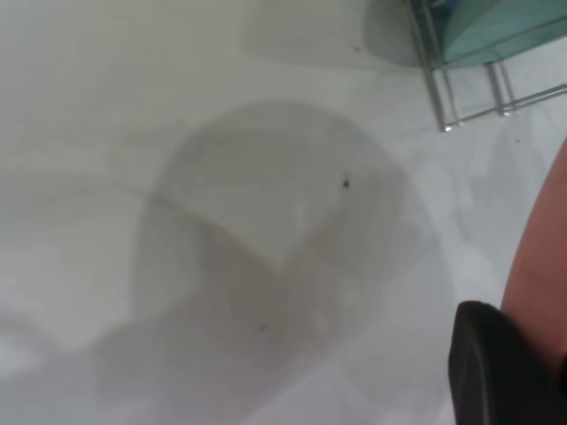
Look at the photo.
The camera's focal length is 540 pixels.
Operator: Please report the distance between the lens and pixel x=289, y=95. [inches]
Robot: 10 in
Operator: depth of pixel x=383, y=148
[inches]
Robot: 12 in
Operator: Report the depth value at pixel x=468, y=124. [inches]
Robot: 14 in
